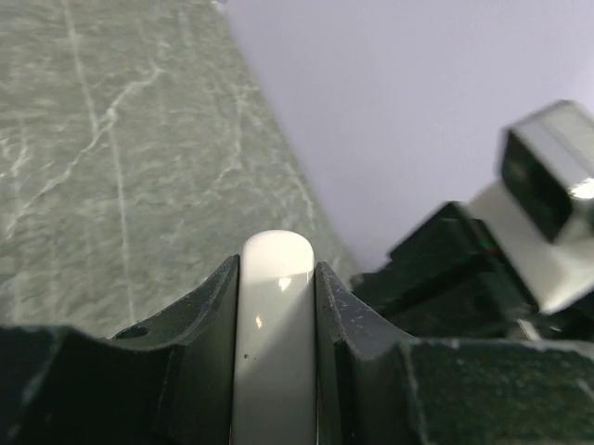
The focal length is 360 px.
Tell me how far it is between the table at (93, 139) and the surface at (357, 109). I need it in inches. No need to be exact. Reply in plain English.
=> Just about 19 in.
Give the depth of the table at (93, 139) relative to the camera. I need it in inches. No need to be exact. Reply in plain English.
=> Depth: 18 in.
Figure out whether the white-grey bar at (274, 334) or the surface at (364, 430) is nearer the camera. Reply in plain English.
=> Pretty sure it's the surface at (364, 430).
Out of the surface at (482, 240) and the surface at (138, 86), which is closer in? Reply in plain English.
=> The surface at (482, 240), by the look of it.
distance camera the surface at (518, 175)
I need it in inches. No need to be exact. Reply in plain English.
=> Looks like 6 in.
